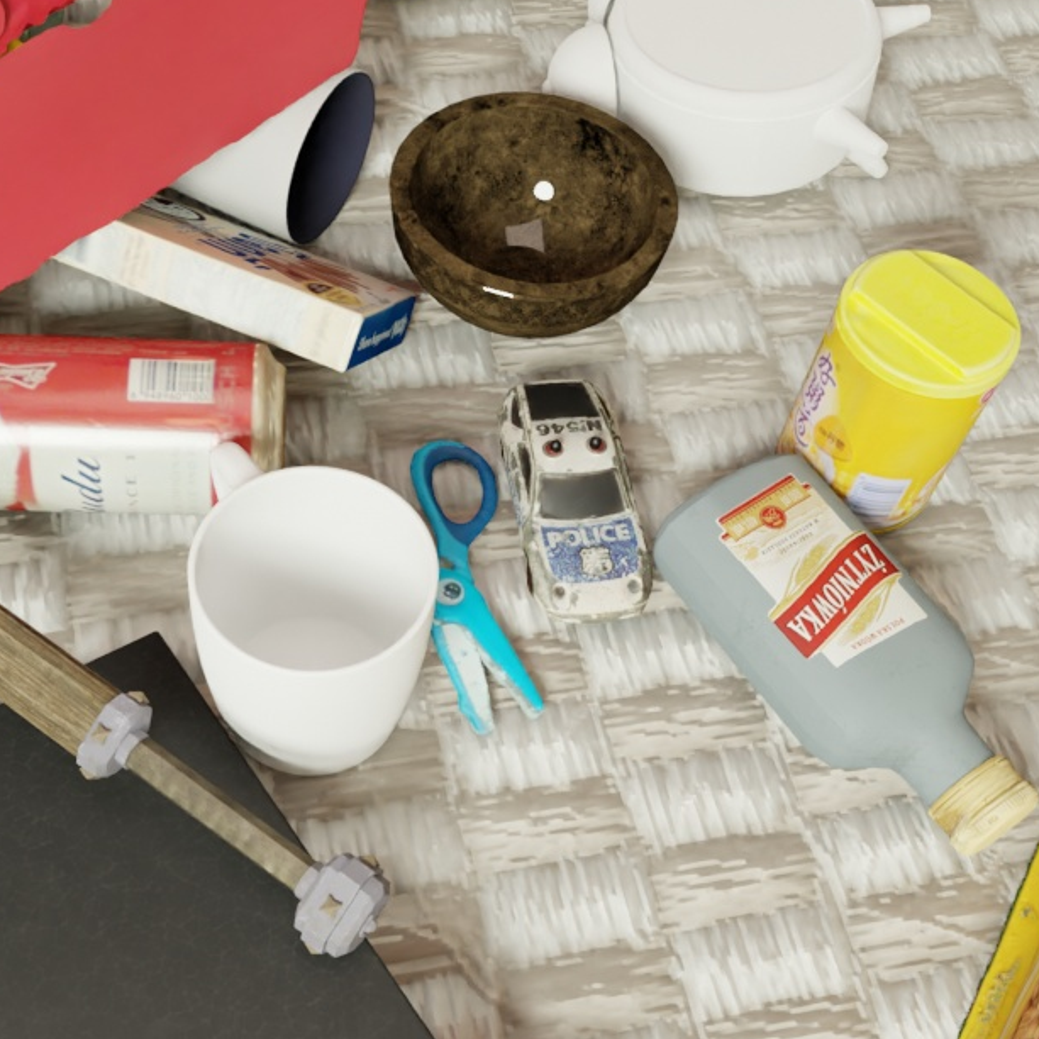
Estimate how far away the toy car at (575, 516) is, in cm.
61.0
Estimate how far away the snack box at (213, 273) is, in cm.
63.8
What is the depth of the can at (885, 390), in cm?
60.7
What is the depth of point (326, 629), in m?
0.51
